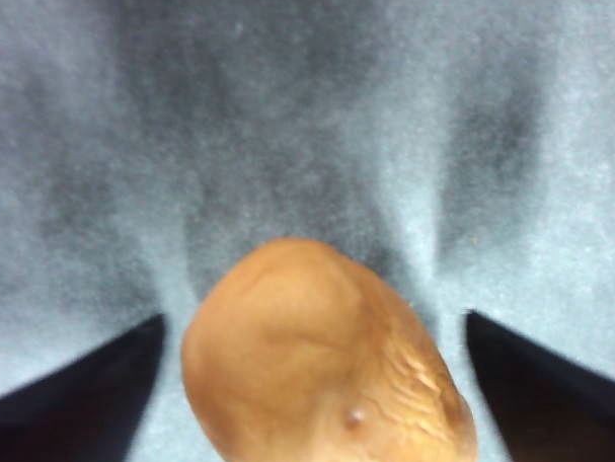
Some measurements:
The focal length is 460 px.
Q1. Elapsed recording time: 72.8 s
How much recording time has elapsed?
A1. The elapsed recording time is 72.8 s.

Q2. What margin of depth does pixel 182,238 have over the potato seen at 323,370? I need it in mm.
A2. 36

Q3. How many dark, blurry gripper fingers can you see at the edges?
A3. Two

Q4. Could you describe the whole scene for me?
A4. A smooth, rounded orange-brown object with some wrinkles on its right side sits at the bottom of the view, partly cut off by the edge. It rests on a grey surface with soft light and dark patches. Blurry dark gripper fingers show at the lower left and lower right.

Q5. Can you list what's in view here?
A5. Rounded orange-brown object, grey surface, dark gripper fingers

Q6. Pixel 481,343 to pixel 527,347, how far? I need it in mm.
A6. 15

